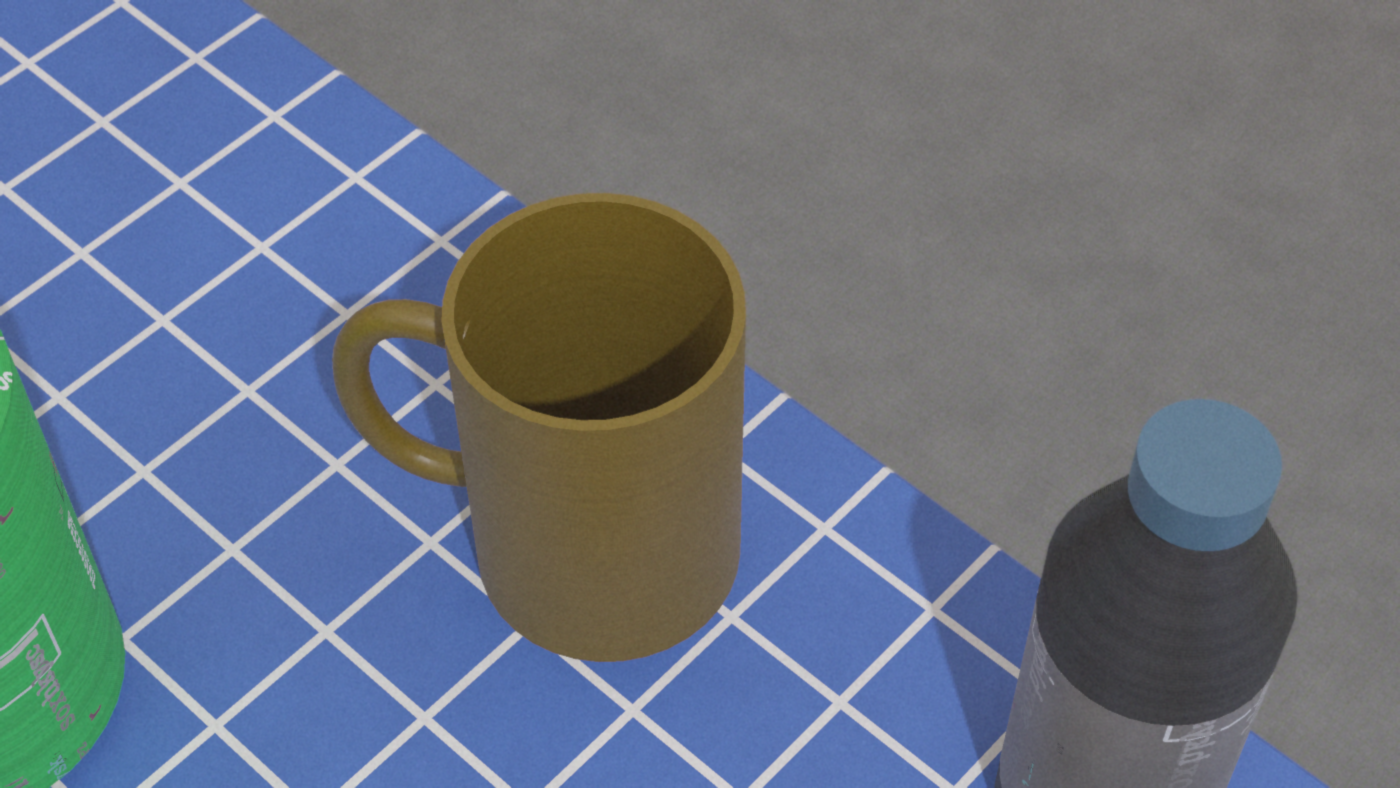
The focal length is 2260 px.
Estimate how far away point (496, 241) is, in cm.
57.5
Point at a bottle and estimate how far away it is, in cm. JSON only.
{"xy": [1157, 615], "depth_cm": 48.5}
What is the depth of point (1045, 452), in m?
1.802
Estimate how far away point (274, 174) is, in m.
0.733
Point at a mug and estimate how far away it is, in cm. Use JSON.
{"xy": [583, 345], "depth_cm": 62.7}
